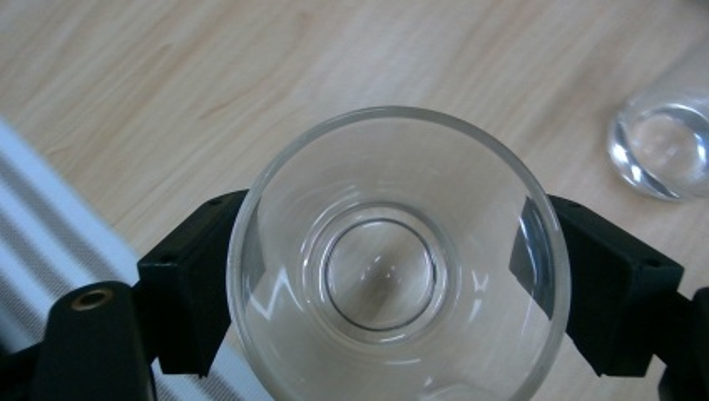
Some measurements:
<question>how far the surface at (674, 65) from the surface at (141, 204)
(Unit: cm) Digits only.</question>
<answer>33.0</answer>
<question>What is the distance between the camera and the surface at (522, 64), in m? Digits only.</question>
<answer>0.223</answer>
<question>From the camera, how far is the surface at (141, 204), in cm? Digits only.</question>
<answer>21.8</answer>
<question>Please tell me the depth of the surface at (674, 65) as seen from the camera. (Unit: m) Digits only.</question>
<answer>0.215</answer>
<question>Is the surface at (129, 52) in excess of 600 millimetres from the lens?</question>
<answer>No</answer>
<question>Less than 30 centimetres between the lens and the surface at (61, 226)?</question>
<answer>Yes</answer>
